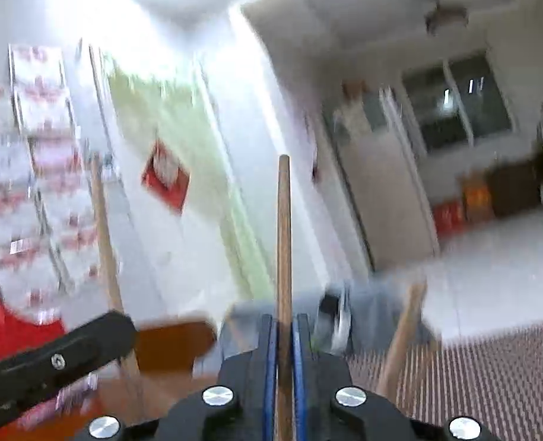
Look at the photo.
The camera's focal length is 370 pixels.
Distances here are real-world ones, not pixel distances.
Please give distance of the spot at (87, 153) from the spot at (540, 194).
roughly 4.45 meters

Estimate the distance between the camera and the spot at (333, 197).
roughly 3.04 meters

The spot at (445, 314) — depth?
roughly 2.15 meters

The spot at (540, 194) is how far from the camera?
roughly 3.47 meters

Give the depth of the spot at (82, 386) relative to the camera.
roughly 0.77 meters

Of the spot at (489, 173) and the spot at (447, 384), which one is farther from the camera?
the spot at (489, 173)

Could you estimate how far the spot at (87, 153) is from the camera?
roughly 1.34 meters

